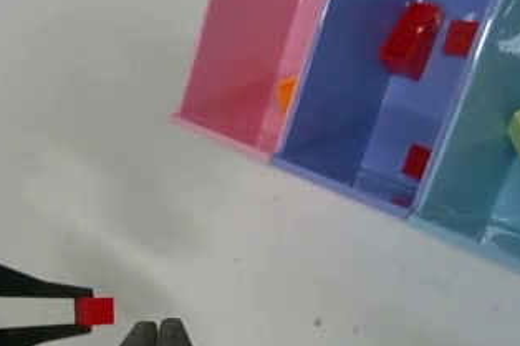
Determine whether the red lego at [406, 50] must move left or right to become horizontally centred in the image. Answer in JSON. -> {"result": "left"}
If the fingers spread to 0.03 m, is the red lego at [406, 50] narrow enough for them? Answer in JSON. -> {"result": true}
